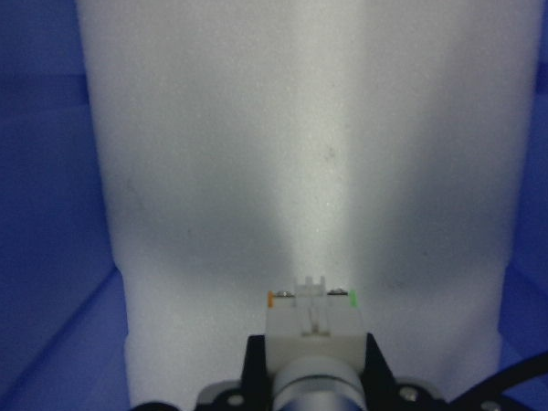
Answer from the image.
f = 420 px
- What depth does the camera see the button at (314, 326) at? Reply in plain English.
- The button at (314, 326) sits about 0.142m away.
- Estimate depth: pixel (223, 23). Reply in plain English.
- 0.180m or so.
- am i right that pixel (374, 128) is further from camera than pixel (437, 338)
True or false?
- False
- Quick check: how far is the button at (314, 326) from pixel (121, 143)? Reply in plain English.
- Just about 0.122m.
- Need depth of pixel (500, 200) from the camera. Reply in plain English.
- About 0.200m from the camera.
- Distance of pixel (137, 51) from the lens? Reply in plain English.
- It's about 0.184m away.
- Range to pixel (121, 143)? Reply in plain English.
- Somewhere near 0.196m.
